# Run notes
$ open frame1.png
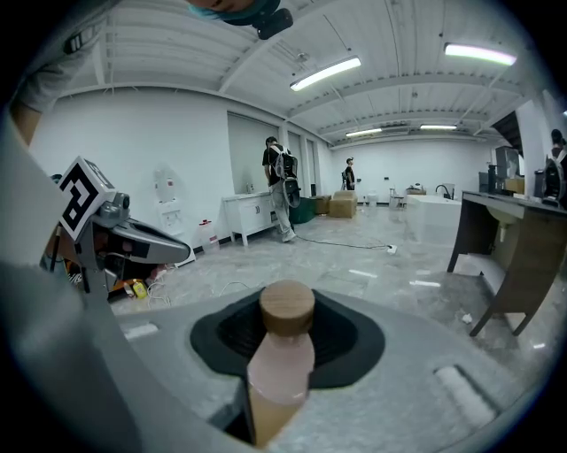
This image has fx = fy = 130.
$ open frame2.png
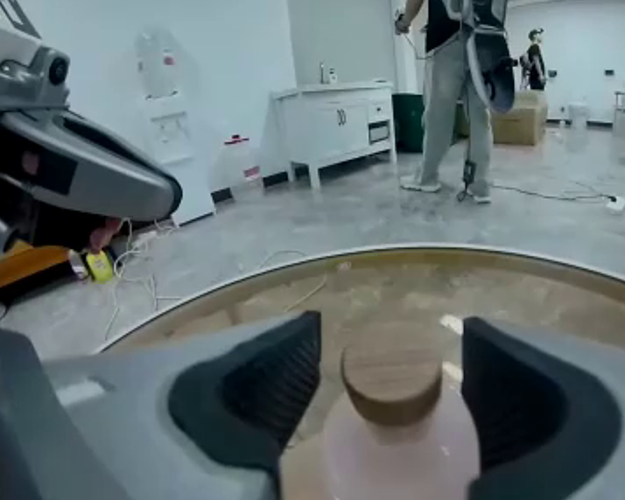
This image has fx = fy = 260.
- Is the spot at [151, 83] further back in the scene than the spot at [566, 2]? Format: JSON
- {"estimate": false}
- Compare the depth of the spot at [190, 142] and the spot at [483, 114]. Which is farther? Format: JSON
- {"estimate": "spot at [190, 142]"}
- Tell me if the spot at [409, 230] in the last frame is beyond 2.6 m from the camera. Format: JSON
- {"estimate": false}
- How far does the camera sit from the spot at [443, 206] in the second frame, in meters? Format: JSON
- {"estimate_m": 1.41}
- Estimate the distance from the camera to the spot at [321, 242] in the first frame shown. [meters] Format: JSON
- {"estimate_m": 1.98}
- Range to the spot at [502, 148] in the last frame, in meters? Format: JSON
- {"estimate_m": 2.38}
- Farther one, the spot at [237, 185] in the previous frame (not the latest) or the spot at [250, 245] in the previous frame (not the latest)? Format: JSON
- {"estimate": "spot at [237, 185] in the previous frame (not the latest)"}
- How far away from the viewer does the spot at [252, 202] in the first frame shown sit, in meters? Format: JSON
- {"estimate_m": 2.24}
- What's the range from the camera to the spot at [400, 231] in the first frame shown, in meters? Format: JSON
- {"estimate_m": 1.97}
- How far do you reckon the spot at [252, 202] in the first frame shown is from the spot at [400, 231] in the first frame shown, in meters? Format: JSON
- {"estimate_m": 2.68}
